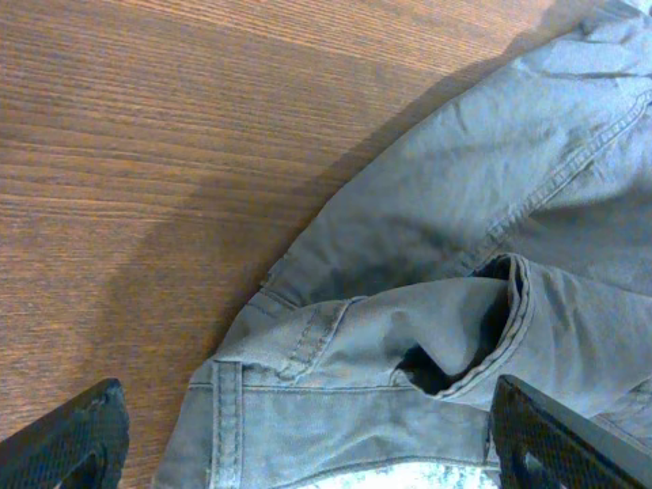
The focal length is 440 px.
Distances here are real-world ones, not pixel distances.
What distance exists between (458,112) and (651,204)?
0.595 ft

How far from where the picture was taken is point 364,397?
203mm

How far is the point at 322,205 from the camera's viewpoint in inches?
9.21

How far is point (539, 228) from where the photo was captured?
0.970ft

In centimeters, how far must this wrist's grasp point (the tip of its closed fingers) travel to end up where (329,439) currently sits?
11.2

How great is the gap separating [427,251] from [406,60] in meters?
0.122

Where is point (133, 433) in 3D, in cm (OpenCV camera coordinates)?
(-7.9, 7.8, 17.7)

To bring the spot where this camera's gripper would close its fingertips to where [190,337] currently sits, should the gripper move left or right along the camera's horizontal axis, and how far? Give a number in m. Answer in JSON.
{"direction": "left", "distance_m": 0.056}

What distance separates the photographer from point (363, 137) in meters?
0.253

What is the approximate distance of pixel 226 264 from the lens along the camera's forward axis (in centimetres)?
20.6

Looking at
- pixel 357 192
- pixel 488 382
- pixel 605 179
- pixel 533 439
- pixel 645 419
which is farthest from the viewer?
pixel 605 179

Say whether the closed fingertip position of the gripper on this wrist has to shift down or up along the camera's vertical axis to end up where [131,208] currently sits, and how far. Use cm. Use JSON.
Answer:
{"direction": "up", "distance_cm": 5.0}

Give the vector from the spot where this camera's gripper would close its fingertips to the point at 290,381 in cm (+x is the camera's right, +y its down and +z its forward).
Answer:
(-1.2, 2.4, 9.2)

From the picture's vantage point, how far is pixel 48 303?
17.1 centimetres

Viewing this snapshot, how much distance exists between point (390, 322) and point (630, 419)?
0.191 meters

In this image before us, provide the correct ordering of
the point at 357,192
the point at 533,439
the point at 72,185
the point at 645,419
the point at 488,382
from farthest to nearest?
the point at 645,419 → the point at 357,192 → the point at 488,382 → the point at 72,185 → the point at 533,439

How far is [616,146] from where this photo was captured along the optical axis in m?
0.329

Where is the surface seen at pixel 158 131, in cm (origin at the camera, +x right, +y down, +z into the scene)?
(-7.8, -5.3, 20.2)

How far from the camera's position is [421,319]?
0.644 ft

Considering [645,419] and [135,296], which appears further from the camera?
[645,419]

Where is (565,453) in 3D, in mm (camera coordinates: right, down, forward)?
(38, 33, 70)

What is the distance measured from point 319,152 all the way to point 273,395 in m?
0.127

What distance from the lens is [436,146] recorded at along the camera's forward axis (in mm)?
265

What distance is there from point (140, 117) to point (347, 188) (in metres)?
0.108

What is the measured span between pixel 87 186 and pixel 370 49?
177 millimetres

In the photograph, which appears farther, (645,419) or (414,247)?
(645,419)

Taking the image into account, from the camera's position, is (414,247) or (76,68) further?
(414,247)
